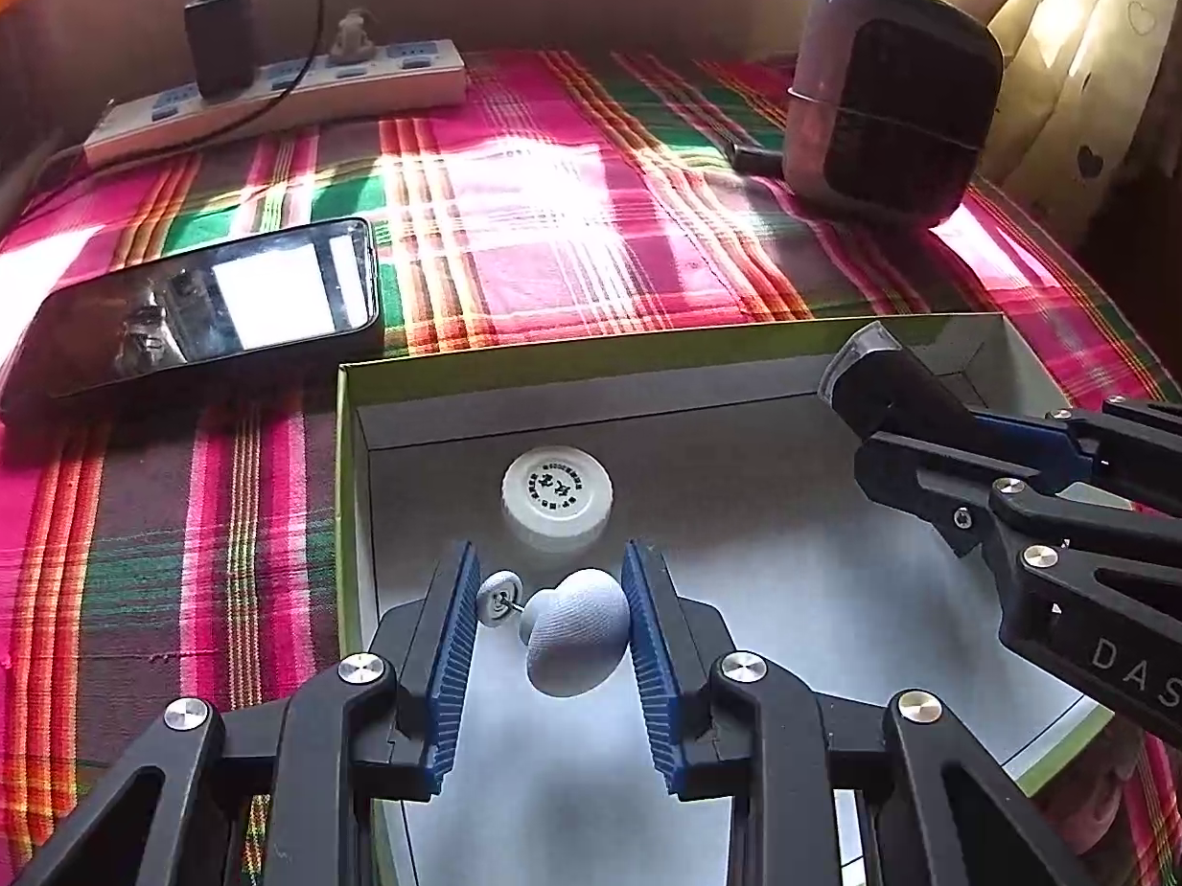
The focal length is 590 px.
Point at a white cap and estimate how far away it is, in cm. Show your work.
Position in the image: (555, 492)
Opposite edges: (502, 500), (612, 500)
Size in pixels = 612 - 502 = 110 px
Physical size ≈ 2.6 cm
Distance from the camera = focal length * physical size / size in pixels = 590 * 2.6 / 110 = 13.9 cm
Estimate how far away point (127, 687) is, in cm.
11.4
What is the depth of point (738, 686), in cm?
7.2
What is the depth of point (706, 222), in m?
0.260
